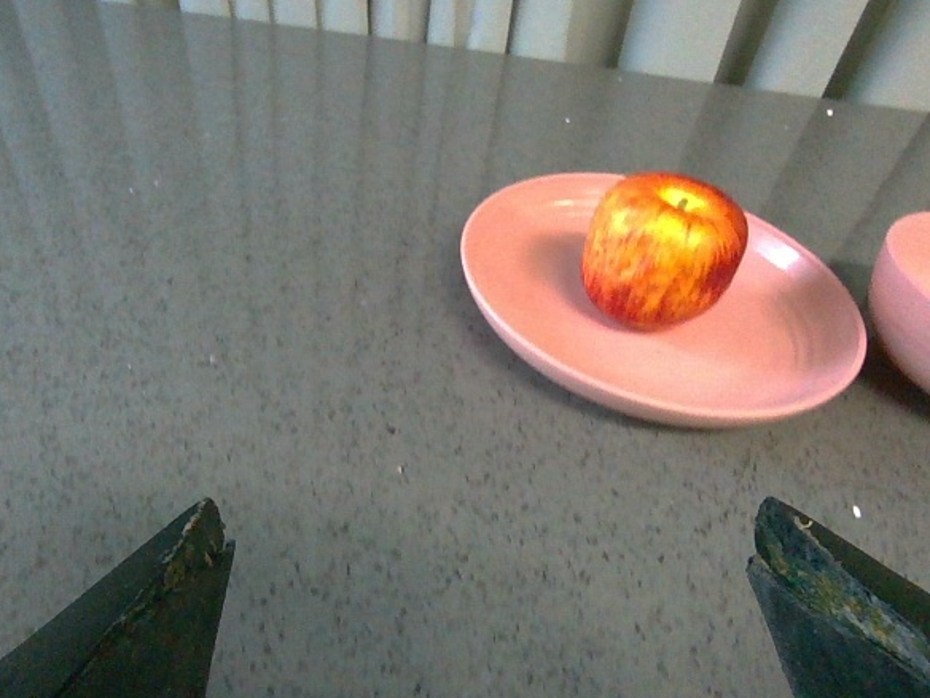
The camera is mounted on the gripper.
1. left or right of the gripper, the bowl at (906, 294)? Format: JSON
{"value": "right"}
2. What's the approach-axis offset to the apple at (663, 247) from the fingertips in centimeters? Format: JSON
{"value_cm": 18.3}
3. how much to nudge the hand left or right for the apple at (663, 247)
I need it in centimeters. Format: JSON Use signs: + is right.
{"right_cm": 9.5}
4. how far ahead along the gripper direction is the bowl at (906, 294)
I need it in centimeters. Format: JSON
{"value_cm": 18.0}
